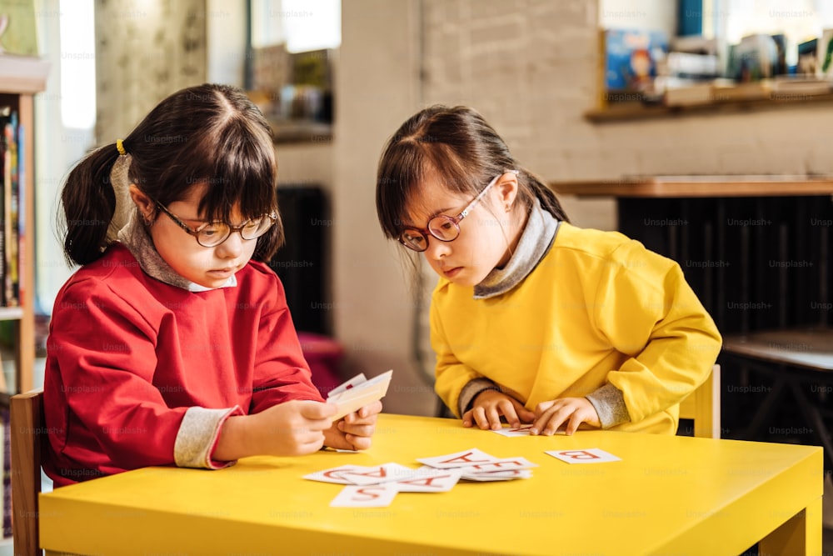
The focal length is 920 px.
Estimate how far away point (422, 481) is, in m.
1.000
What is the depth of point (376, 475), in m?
1.058
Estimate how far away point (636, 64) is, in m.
3.088
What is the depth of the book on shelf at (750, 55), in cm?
279.5
